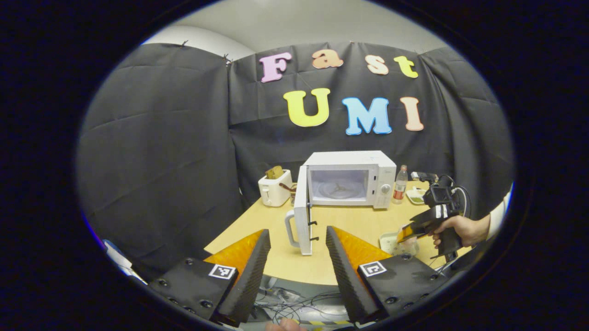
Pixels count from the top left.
The white microwave at pixel 349,179 is how far from the camera?
=> About 816 millimetres
Which is the closer of the two, the spot at pixel 290,100 or the white toaster at pixel 274,187?
=> The white toaster at pixel 274,187
What's the camera depth reading for the spot at pixel 360,250?
=> About 88 millimetres
does the spot at pixel 228,204 sit closer to the lens than the spot at pixel 241,264 does
Yes or no?
=> No
How far away from the viewer does the spot at pixel 282,124 sit?
=> About 1132 millimetres
If I drew a straight line from the white toaster at pixel 274,187 to the white microwave at pixel 349,179, how long would it be?
=> About 436 millimetres
From the camera, how far is the spot at pixel 239,155?
=> About 1227 millimetres
